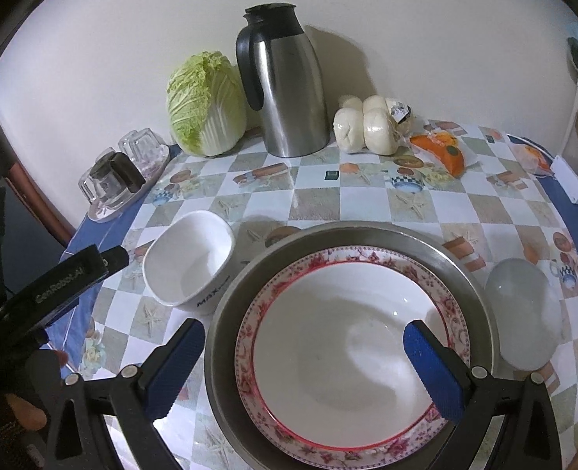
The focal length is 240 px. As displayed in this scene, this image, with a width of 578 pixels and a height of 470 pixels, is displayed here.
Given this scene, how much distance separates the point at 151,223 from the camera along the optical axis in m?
0.378

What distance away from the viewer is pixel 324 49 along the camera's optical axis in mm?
359

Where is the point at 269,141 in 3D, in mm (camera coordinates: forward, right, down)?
(411, -37, -170)

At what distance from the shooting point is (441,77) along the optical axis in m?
0.342

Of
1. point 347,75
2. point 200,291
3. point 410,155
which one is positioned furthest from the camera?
point 347,75

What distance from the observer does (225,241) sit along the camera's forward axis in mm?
274

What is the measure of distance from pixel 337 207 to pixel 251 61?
0.228m

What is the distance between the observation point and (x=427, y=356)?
0.077m

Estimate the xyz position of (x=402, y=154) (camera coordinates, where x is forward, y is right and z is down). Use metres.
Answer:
(0.362, 0.192, -0.140)

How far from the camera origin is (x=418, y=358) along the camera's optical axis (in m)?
0.084

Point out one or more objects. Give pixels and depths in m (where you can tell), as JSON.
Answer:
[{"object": "steel basin", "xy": [376, 235], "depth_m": 0.210}, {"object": "frosted bowl", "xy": [524, 315]}, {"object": "floral plate", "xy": [450, 307], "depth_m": 0.152}]

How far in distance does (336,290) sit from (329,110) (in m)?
0.404

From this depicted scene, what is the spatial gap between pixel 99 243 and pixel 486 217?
0.690 m

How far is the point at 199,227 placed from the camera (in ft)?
0.909

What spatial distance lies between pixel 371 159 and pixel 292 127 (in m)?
0.140

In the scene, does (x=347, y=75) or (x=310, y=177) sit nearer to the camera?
(x=310, y=177)

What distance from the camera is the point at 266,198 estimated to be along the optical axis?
13.71 inches
